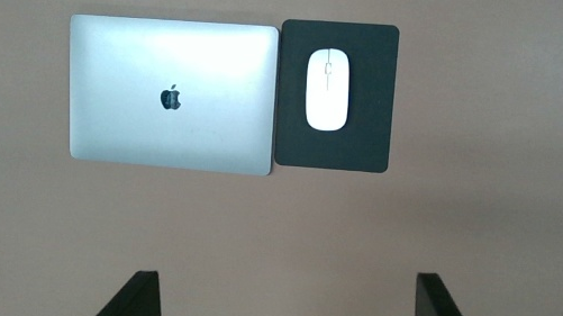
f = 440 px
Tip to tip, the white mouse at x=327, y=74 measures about 11.4 cm.
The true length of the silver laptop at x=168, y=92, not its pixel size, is 30.3 cm.
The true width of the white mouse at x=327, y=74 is 5.8 cm.
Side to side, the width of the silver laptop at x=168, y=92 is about 20.8 cm.
